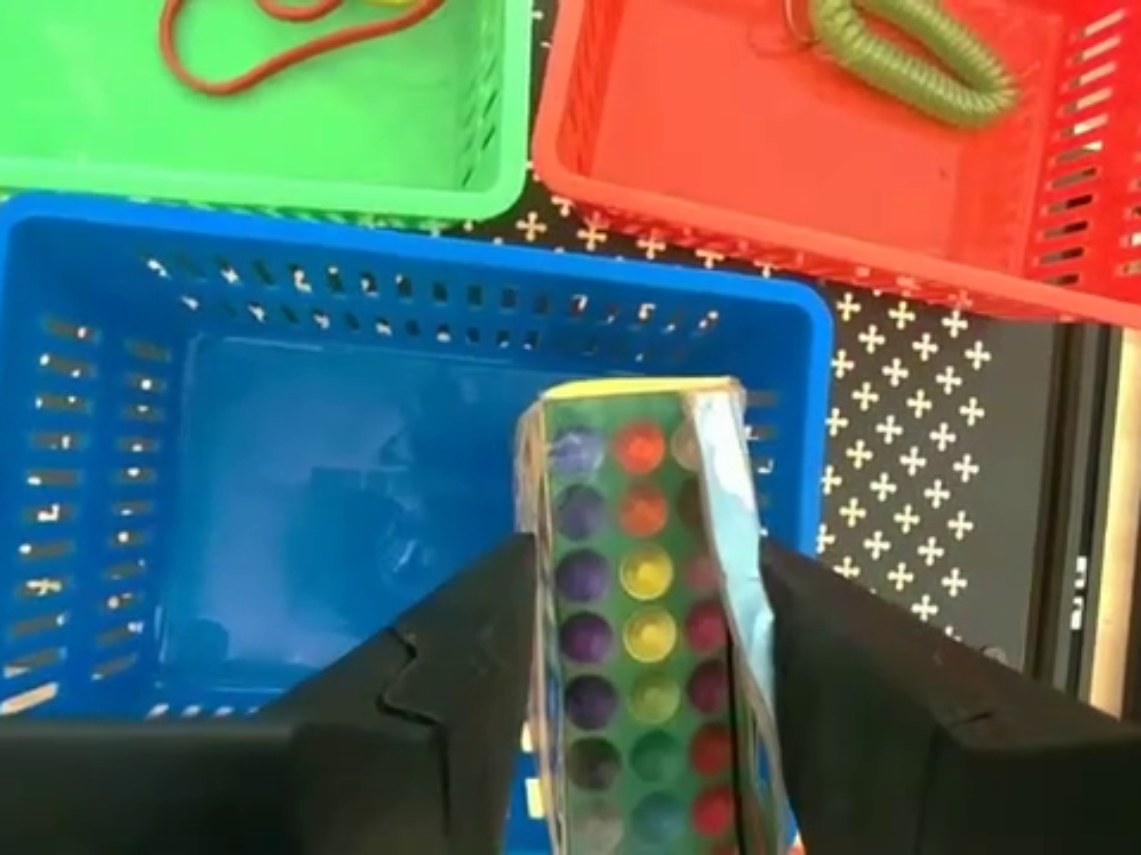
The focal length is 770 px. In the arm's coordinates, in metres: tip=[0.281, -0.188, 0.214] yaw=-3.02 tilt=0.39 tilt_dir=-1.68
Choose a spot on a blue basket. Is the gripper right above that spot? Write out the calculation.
Blue basket: pixel (250, 378)
Spot straight below the gripper: (654, 562)
Error right in the image ≈ -0.084 m
Error up in the image ≈ 0.032 m
Image right, in the arm's axes = (cos(yaw), sin(yaw)) = (cos(-3.02), sin(-3.02)) = (-0.993, -0.121)
Image up, in the arm's axes = (-sin(yaw), cos(yaw)) = (0.121, -0.993)
Move = error right * image right + error up * image up = -0.084 * (-0.993, -0.121) + 0.032 * (0.121, -0.993) = (0.087, -0.022) m
Goal = tip + move = (0.281, -0.188) + (0.087, -0.022) = (0.368, -0.210) m
Length of the move = sqrt(0.087^2 + (-0.022)^2) = 0.090 m
Lined up (within 0.02 m)? 0.090 >= 0.02, so no
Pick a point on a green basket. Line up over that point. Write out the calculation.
Green basket: pixel (3, 96)
Spot straight below the gripper: (654, 562)
Error right in the image ≈ -0.142 m
Error up in the image ≈ 0.099 m
Image right, in the arm's axes = (cos(yaw), sin(yaw)) = (cos(-3.02), sin(-3.02)) = (-0.993, -0.121)
Image up, in the arm's axes = (-sin(yaw), cos(yaw)) = (0.121, -0.993)
Move = error right * image right + error up * image up = -0.142 * (-0.993, -0.121) + 0.099 * (0.121, -0.993) = (0.153, -0.081) m
Goal = tip + move = (0.281, -0.188) + (0.153, -0.081) = (0.434, -0.269) m
Length of the move = sqrt(0.153^2 + (-0.081)^2) = 0.173 m
Lined up to begin with (within 0.02 m)? 0.173 >= 0.02, so no
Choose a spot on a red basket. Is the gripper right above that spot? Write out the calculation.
Red basket: pixel (1070, 214)
Spot straight below the gripper: (654, 562)
Error right in the image ≈ 0.127 m
Error up in the image ≈ 0.078 m
Image right, in the arm's axes = (cos(yaw), sin(yaw)) = (cos(-3.02), sin(-3.02)) = (-0.993, -0.121)
Image up, in the arm's axes = (-sin(yaw), cos(yaw)) = (0.121, -0.993)
Move = error right * image right + error up * image up = 0.127 * (-0.993, -0.121) + 0.078 * (0.121, -0.993) = (-0.117, -0.093) m
Goal = tip + move = (0.281, -0.188) + (-0.117, -0.093) = (0.164, -0.281) m
Length of the move = sqrt((-0.117)^2 + (-0.093)^2) = 0.149 m
Lined up (within 0.02 m)? 0.149 >= 0.02, so no
